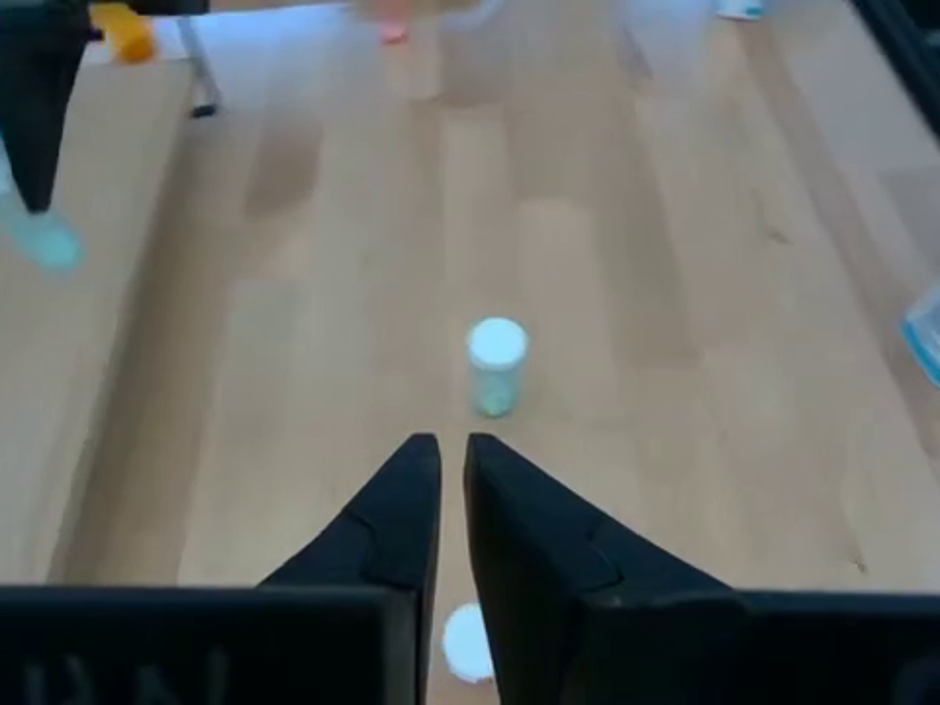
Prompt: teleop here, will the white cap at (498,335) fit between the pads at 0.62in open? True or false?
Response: False.

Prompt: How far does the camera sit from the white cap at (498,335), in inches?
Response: 11.9

